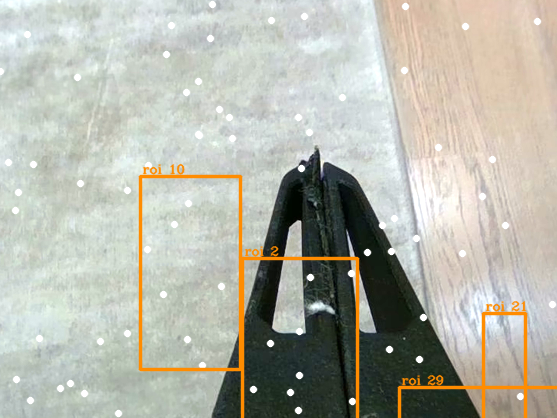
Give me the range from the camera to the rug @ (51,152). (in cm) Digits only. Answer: 75.6
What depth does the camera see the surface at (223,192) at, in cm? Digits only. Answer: 73.2
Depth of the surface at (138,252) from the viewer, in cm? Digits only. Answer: 70.7
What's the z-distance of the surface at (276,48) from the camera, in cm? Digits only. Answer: 80.4
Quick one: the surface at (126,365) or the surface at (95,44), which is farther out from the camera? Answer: surface at (95,44)
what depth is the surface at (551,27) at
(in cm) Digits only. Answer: 82.1
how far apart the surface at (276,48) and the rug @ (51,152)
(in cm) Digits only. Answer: 38.6
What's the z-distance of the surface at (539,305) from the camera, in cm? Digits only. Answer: 68.5
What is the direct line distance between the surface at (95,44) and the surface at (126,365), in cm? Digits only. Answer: 50.8
